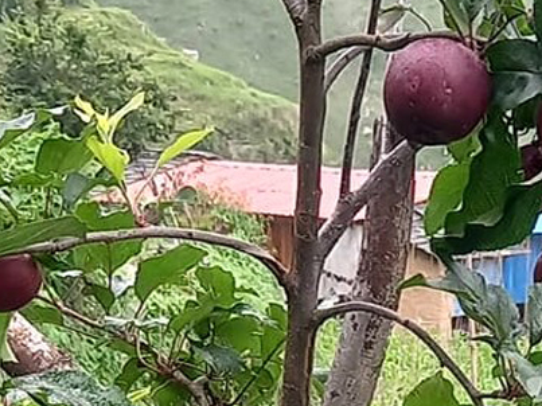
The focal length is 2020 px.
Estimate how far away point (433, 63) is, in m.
1.309
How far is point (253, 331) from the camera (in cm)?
175.1
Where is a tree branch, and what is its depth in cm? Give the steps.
Pixel: (162, 233)
Opposite edges: (16, 250), (279, 260)
Apparent size = √((279 - 16)² + (260 - 250)²) = 263 px
Actual size ≈ 18.2 cm
Distance from the camera = focal length · actual size / apparent size = 2020 · 18.2 / 263 = 139.8 cm
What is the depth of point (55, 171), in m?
1.640
